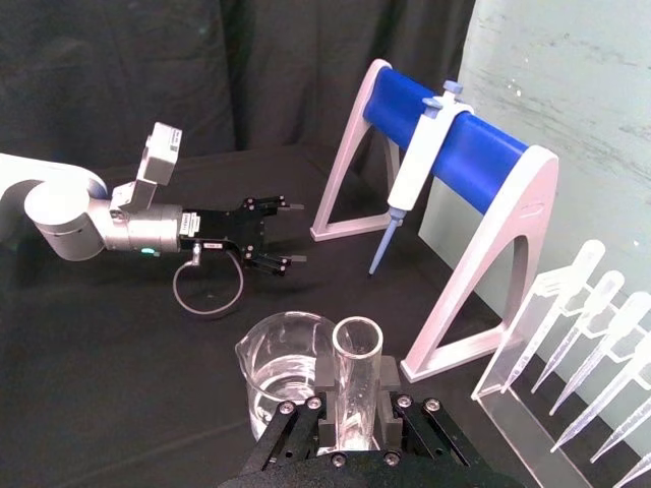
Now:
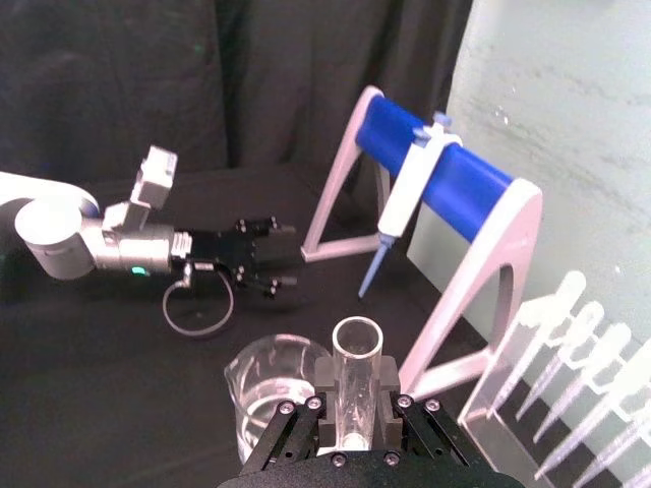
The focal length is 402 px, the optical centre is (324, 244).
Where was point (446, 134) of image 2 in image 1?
[456, 103]
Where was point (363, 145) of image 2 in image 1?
[371, 120]
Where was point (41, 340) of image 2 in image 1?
[55, 321]
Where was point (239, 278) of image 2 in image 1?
[248, 256]
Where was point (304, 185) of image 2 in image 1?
[313, 166]
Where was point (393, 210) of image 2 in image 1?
[403, 184]
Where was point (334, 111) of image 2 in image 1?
[341, 89]
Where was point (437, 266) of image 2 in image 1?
[449, 246]
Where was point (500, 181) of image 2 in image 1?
[514, 148]
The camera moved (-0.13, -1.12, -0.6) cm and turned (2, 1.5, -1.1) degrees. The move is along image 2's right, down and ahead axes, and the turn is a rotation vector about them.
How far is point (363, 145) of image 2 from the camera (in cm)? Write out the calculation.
Match in image 1: (371, 120)
Lens distortion: small
Without the rotation = (371, 120) rotated by (-2, -1.5, 1.1) degrees = (362, 136)
Parallax in y = 136 − 145 = -9 px, too small to triangulate
Depth by eye ≈ 54.5 cm
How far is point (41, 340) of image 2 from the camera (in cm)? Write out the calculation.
Match in image 1: (55, 321)
Lens distortion: small
Without the rotation = (55, 321) rotated by (-2, -1.5, 1.1) degrees = (36, 332)
Parallax in y = 332 − 340 = -8 px, too small to triangulate
Depth by eye ≈ 48.5 cm
